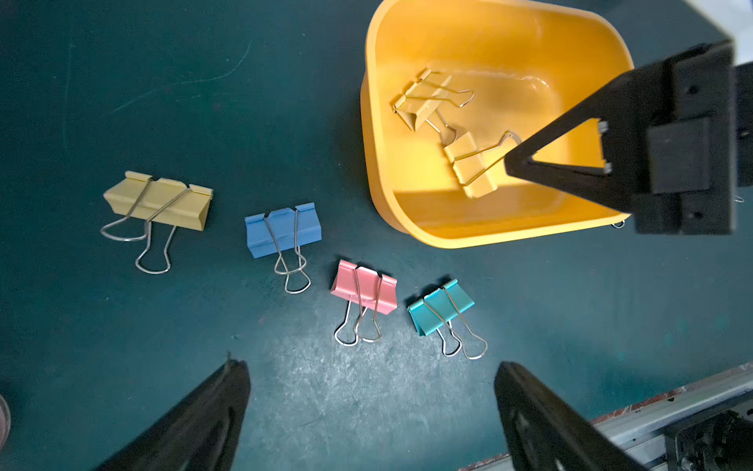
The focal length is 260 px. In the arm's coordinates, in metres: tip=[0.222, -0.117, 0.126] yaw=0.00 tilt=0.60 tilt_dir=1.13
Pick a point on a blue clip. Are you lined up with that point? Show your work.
Blue clip: at (281, 219)
Where the gripper would land if lowered straight down: (329, 306)
Error right in the picture ≈ -0.038 m
Error up in the picture ≈ 0.063 m
Picture right, in the arm's axes = (cos(yaw), sin(yaw)) = (cos(0.00), sin(0.00)) = (1.000, 0.000)
Picture up, in the arm's axes = (-sin(yaw), cos(yaw)) = (0.000, 1.000)
Move = error right × picture right + error up × picture up = -0.038 × (1.000, 0.000) + 0.063 × (0.000, 1.000) = (-0.038, 0.063) m
Target = tip + move = (0.222, -0.117) + (-0.038, 0.063) = (0.184, -0.054) m
Length of the move = √((-0.038)² + 0.063²) = 0.074 m
Lined up (within 0.02 m)? 0.074 ≥ 0.02, so no
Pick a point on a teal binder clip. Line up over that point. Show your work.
Teal binder clip: at (448, 301)
Where the gripper would land if lowered straight down: (329, 306)
Error right in the picture ≈ 0.103 m
Error up in the picture ≈ -0.001 m
Picture right, in the arm's axes = (cos(yaw), sin(yaw)) = (cos(0.00), sin(0.00)) = (1.000, 0.000)
Picture up, in the arm's axes = (-sin(yaw), cos(yaw)) = (0.000, 1.000)
Move = error right × picture right + error up × picture up = 0.103 × (1.000, 0.000) + (-0.001) × (0.000, 1.000) = (0.103, -0.001) m
Target = tip + move = (0.222, -0.117) + (0.103, -0.001) = (0.325, -0.118) m
Length of the move = √(0.103² + (-0.001)²) = 0.103 m
Lined up to begin with (within 0.02 m)? 0.103 ≥ 0.02, so no
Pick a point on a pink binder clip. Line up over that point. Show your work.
Pink binder clip: at (359, 285)
Where the gripper would land if lowered straight down: (329, 306)
Error right in the picture ≈ 0.021 m
Error up in the picture ≈ 0.016 m
Picture right, in the arm's axes = (cos(yaw), sin(yaw)) = (cos(0.00), sin(0.00)) = (1.000, 0.000)
Picture up, in the arm's axes = (-sin(yaw), cos(yaw)) = (0.000, 1.000)
Move = error right × picture right + error up × picture up = 0.021 × (1.000, 0.000) + 0.016 × (0.000, 1.000) = (0.021, 0.016) m
Target = tip + move = (0.222, -0.117) + (0.021, 0.016) = (0.243, -0.101) m
Length of the move = √(0.021² + 0.016²) = 0.026 m
Lined up to begin with (within 0.02 m)? 0.026 ≥ 0.02, so no
